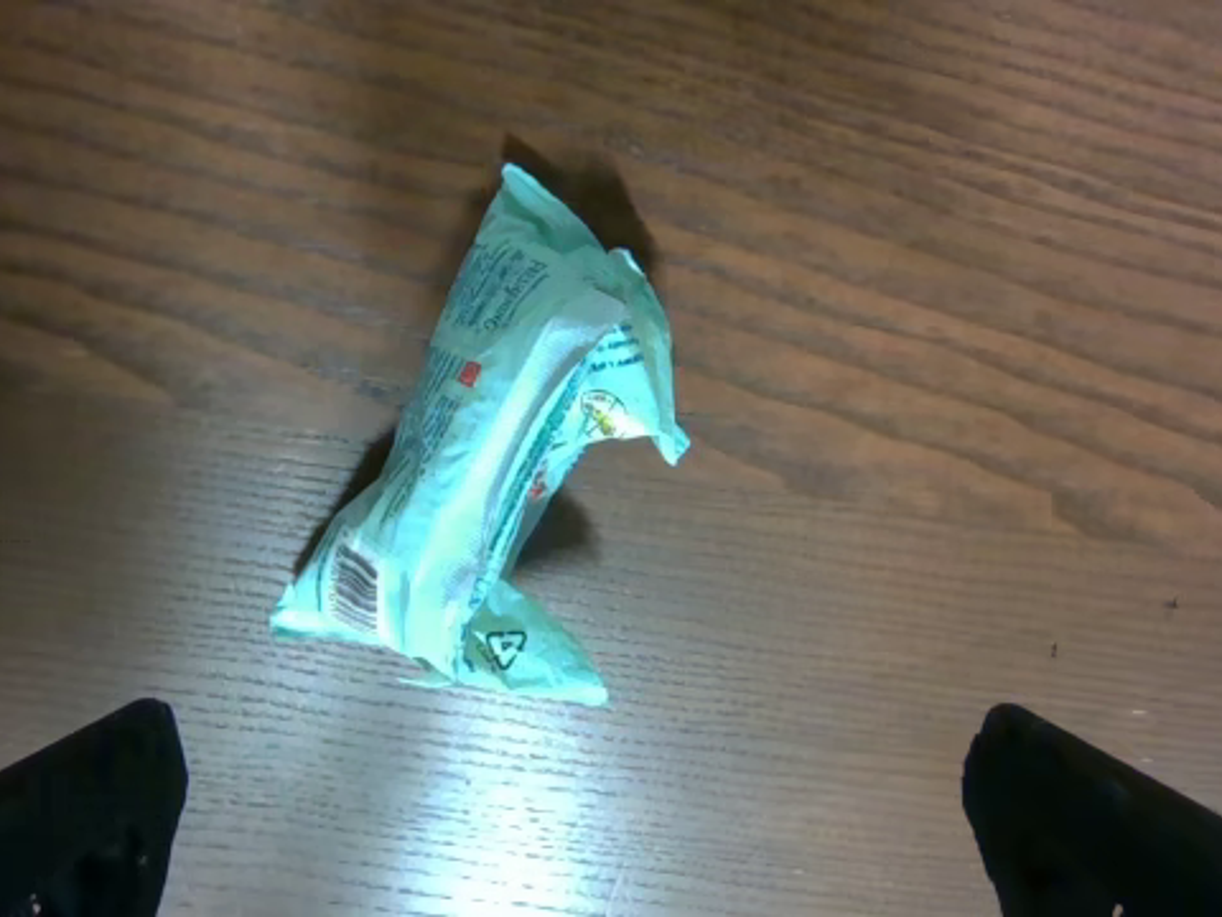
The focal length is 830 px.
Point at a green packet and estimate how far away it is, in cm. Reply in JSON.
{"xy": [543, 383], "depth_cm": 16.8}
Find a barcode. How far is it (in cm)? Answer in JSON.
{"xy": [355, 571], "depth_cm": 18.1}
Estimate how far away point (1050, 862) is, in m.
0.082
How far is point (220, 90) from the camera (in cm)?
19.1
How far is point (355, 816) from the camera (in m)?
0.236
